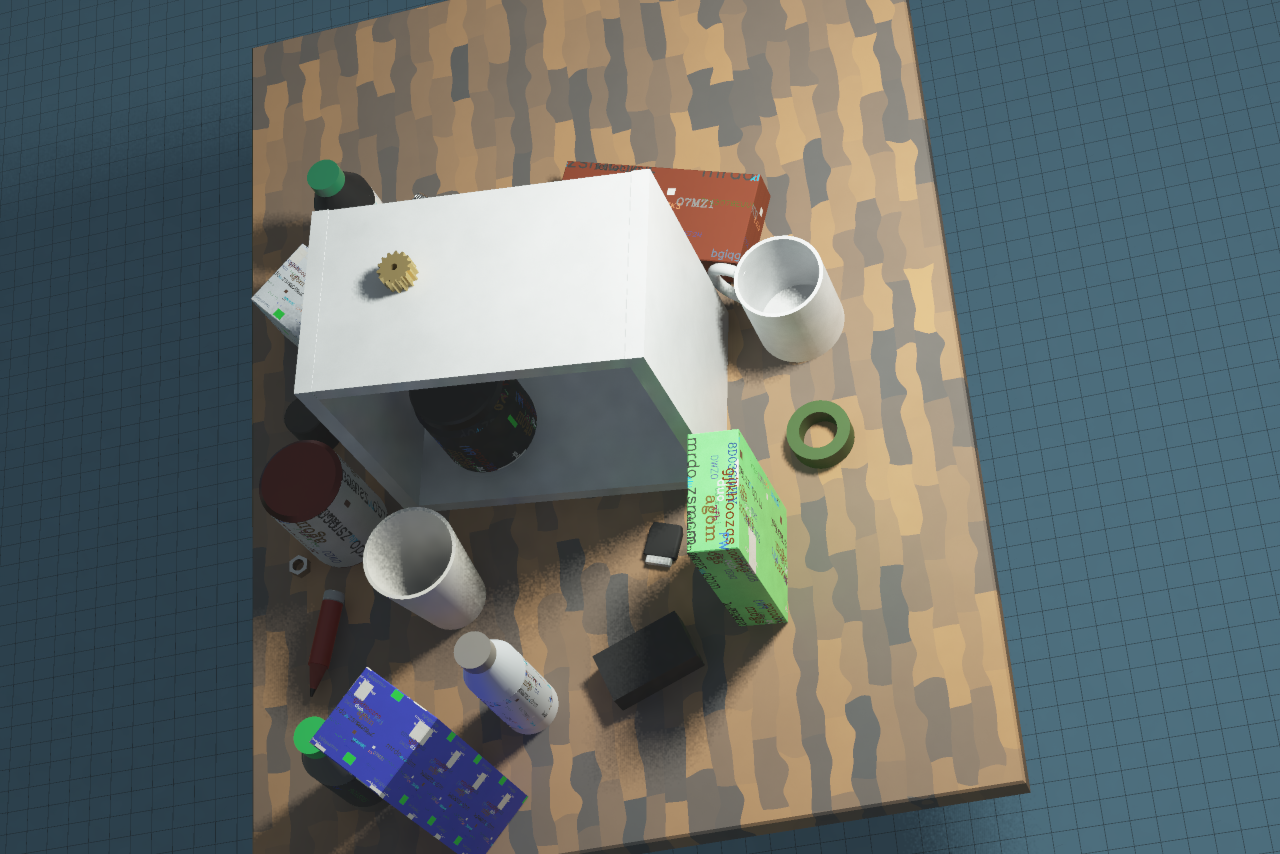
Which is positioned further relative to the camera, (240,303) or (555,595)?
(240,303)

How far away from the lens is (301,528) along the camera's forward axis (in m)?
1.944

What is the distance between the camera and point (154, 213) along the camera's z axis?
10.972ft

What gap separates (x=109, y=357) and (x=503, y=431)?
1.446 m

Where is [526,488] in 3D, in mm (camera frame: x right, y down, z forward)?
(-95, 52, 1991)

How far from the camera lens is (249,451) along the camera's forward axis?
10.271 feet

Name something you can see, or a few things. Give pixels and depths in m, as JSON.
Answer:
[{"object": "marker", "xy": [324, 636], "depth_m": 1.983}, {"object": "box", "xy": [418, 765], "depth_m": 1.724}]

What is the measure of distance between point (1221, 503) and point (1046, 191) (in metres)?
0.475

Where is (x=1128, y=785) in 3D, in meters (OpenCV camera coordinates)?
(0.539, 0.396, 2.616)

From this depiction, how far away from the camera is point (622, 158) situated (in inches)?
83.47

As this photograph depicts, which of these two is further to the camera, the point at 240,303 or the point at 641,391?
the point at 240,303

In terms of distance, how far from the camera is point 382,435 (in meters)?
1.948

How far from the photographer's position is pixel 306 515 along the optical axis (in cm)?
192.9

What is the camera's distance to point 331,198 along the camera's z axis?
6.716ft

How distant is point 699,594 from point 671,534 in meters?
0.056

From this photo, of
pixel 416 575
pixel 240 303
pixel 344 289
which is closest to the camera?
pixel 344 289

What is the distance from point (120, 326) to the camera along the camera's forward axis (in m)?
3.278

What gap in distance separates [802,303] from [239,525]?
136.6 centimetres
